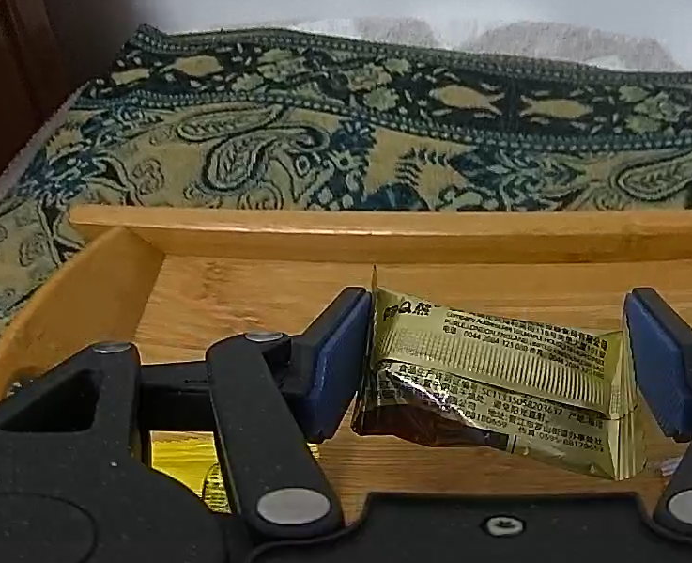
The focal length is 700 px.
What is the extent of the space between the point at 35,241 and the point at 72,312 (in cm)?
10.5

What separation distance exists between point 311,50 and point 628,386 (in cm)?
34.4

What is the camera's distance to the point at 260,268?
0.274 m

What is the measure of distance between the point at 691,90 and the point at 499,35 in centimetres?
13.0

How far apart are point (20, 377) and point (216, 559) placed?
7.46 inches

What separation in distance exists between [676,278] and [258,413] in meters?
0.203

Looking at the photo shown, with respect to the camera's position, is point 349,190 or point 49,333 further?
point 349,190

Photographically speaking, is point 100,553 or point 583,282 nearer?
point 100,553

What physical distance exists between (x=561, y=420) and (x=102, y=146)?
0.320 meters

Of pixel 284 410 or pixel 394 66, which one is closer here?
pixel 284 410

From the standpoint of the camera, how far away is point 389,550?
0.062 metres

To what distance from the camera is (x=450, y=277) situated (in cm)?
26.0

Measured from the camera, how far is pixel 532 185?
0.299 meters

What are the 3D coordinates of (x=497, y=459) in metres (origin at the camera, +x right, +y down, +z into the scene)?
(0.043, 0.055, 0.206)

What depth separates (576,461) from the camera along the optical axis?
126 mm

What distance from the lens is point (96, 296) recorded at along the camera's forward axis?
0.257 meters

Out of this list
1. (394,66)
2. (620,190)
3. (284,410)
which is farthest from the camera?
(394,66)

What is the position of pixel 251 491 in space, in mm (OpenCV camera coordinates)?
(-11, 22, 72)

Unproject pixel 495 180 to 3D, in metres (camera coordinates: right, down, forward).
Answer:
(0.066, -0.044, 0.304)

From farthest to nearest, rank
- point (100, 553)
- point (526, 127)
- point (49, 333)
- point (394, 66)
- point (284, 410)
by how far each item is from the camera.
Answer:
point (394, 66)
point (526, 127)
point (49, 333)
point (284, 410)
point (100, 553)

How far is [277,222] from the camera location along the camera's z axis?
0.270 m

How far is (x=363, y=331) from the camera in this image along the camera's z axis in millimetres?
138

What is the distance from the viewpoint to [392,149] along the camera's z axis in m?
0.329
